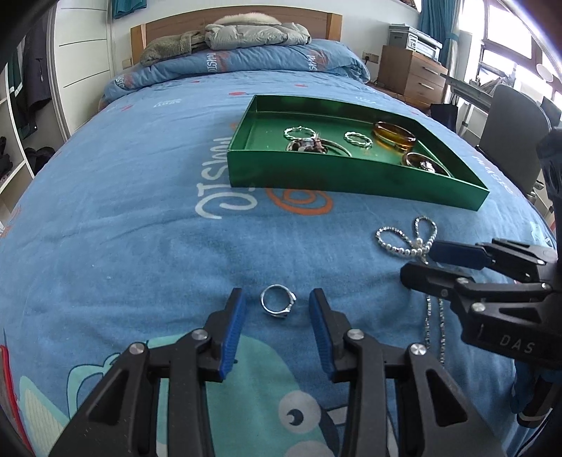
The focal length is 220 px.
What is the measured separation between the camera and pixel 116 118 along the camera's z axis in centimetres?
40.2

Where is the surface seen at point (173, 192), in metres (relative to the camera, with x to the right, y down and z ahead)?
(-0.094, -0.040, 0.174)

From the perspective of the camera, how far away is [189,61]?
76.3 cm

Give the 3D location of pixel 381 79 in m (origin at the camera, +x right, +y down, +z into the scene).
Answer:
(0.926, -1.415, 1.387)

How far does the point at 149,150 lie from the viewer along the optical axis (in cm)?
23.3

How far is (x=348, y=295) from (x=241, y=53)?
48.22 inches

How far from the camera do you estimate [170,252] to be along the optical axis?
0.14 m

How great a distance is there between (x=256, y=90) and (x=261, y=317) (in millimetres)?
550

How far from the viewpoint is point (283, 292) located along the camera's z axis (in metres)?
0.12

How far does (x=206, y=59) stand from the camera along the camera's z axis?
78.2cm

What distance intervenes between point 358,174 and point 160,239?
0.17 m

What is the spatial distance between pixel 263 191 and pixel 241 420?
0.16m

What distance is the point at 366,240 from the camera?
0.15 meters

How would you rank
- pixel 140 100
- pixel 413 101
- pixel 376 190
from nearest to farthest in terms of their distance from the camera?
pixel 376 190 → pixel 140 100 → pixel 413 101

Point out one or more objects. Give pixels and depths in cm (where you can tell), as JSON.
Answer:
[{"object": "chair", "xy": [513, 130]}, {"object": "wooden dresser", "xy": [411, 76], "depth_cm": 108.1}, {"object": "tray", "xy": [351, 176], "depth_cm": 16.9}, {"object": "necklace", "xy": [407, 243]}, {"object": "silver ring", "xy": [278, 304]}]

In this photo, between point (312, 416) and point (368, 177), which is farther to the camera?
point (368, 177)

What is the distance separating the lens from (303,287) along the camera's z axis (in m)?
0.13

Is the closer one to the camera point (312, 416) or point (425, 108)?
point (312, 416)
